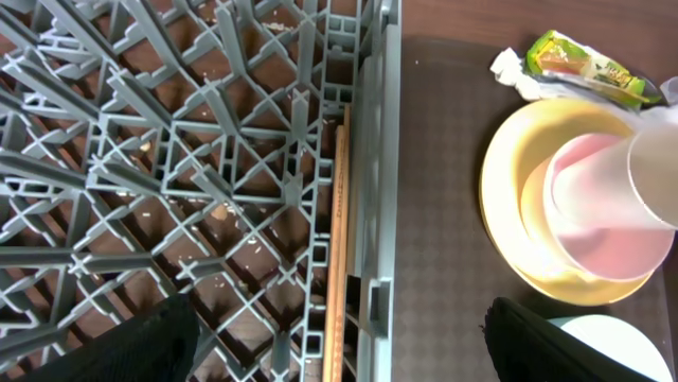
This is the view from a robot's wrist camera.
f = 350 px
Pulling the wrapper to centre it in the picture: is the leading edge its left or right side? Left
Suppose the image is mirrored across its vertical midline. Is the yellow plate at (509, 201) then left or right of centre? Left
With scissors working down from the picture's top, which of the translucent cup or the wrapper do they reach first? The wrapper
